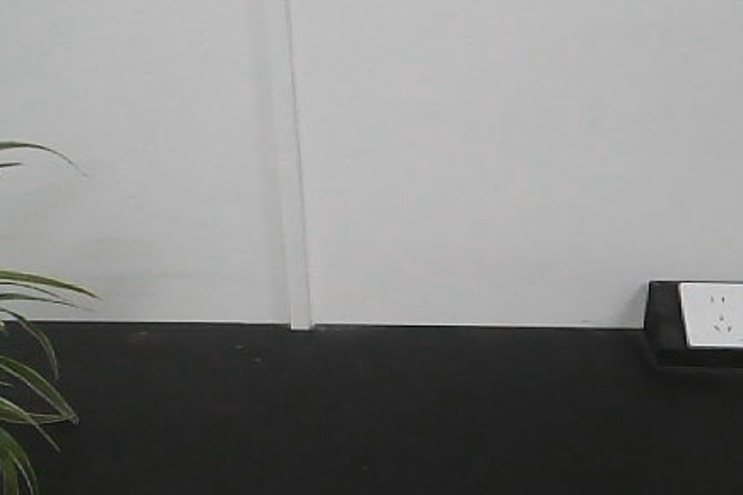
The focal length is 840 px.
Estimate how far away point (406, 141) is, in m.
0.974
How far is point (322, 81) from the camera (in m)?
0.946
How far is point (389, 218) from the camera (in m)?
1.014
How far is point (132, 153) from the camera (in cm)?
99.5
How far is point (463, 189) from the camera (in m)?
0.997
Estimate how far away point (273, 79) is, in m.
0.937
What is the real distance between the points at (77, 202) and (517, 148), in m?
0.537
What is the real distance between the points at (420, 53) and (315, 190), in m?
0.205
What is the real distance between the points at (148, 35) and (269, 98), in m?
0.150
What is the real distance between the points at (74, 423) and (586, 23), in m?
0.698
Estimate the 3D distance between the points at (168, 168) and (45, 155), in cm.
14.9
